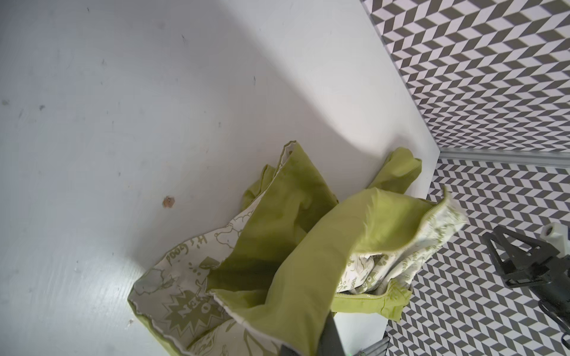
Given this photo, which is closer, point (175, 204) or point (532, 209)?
point (175, 204)

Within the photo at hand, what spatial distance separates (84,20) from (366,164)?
1.359 feet

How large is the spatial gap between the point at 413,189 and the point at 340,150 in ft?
1.329

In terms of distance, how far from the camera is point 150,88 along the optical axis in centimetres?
18.6

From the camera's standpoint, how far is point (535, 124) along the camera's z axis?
483 millimetres

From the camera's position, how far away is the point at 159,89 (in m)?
0.190

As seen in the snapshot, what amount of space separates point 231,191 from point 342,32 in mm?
295

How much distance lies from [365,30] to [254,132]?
28.4 cm

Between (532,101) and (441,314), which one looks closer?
(532,101)

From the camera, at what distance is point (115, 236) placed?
7.22 inches

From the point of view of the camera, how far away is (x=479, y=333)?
0.613 metres

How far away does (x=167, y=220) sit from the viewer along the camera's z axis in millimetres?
209

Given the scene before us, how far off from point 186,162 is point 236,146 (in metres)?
0.059

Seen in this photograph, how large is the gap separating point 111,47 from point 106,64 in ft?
0.046

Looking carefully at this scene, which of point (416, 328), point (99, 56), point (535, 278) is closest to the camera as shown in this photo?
point (99, 56)

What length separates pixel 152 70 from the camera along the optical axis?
0.608ft

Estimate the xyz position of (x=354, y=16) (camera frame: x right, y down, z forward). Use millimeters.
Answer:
(81, -277, 333)

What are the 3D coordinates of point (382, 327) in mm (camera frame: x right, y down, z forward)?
(282, 465, 739)

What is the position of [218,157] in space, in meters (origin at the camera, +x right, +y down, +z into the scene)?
(-0.101, -0.039, 0.233)

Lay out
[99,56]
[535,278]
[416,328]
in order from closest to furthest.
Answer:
1. [99,56]
2. [535,278]
3. [416,328]

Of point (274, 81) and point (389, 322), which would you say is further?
point (389, 322)

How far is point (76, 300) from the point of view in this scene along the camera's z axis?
17.4cm

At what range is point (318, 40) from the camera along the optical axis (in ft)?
0.957
